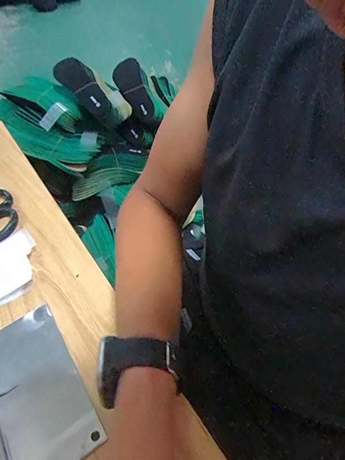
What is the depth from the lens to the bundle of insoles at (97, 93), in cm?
87.4
